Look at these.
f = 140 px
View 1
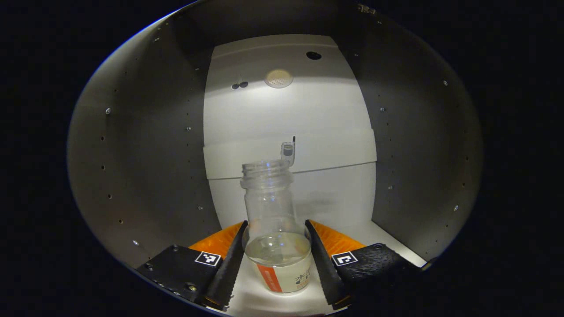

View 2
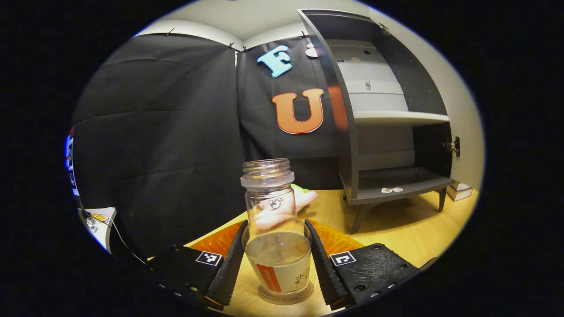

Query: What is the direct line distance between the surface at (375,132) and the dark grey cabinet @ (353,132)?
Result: About 29.6 cm.
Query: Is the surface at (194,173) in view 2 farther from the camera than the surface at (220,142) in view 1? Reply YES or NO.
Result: YES.
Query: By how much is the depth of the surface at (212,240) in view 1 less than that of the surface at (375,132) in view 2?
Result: 33.7 cm.
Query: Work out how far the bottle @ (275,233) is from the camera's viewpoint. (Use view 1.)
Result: About 8.9 cm.
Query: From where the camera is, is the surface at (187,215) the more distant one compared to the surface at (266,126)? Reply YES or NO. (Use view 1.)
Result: NO.
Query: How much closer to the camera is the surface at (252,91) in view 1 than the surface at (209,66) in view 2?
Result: 39.5 cm.
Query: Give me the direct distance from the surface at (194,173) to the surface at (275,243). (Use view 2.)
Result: About 71.3 cm.
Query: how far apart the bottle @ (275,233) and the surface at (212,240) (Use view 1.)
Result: About 5.8 cm.
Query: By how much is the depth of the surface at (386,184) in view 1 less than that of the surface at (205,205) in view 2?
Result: 46.9 cm.
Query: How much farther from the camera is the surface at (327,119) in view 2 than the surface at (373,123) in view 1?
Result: 45.0 cm.
